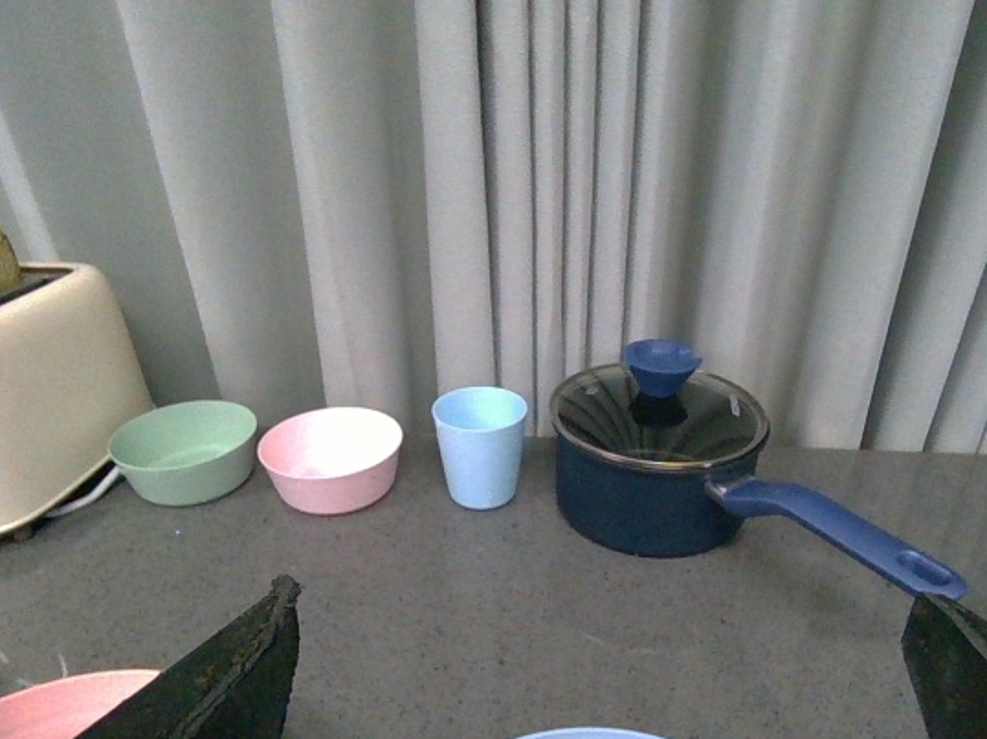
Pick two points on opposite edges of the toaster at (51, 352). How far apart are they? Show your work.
True size: about 20.9 cm
Edge pixels: (51, 264), (51, 508)
Size in pixels = 508 - 264 = 244 px
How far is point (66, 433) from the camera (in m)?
0.59
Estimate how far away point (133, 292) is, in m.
0.68
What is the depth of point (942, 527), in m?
0.59
